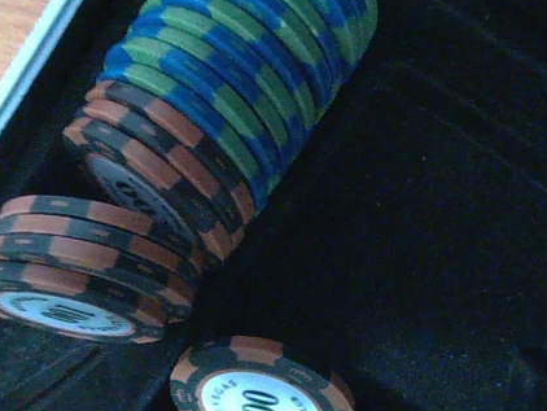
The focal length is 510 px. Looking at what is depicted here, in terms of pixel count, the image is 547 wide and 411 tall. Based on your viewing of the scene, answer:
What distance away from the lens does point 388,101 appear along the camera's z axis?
0.117 meters

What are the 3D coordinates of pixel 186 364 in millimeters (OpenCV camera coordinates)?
(-18, 33, 106)

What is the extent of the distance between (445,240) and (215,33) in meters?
0.070

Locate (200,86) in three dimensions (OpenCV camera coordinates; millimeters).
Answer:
(-12, -20, 84)

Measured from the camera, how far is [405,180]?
0.384 feet

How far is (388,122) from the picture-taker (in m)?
0.117

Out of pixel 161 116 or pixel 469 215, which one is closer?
pixel 161 116

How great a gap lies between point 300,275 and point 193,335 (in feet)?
0.089

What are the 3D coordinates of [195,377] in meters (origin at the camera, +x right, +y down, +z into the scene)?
(-0.016, 0.036, 0.108)

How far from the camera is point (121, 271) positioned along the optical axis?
8.8cm

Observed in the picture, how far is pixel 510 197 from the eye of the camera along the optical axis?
11.6 centimetres

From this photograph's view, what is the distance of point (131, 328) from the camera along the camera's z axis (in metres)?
0.102

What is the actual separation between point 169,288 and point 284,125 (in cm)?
3.6

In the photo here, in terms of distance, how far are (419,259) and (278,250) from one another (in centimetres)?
3.3

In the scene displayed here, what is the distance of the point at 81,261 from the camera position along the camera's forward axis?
87 millimetres

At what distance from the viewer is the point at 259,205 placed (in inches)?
3.87

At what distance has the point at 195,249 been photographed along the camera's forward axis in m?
0.097

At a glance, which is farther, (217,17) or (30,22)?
(30,22)

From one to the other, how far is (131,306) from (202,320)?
0.025m
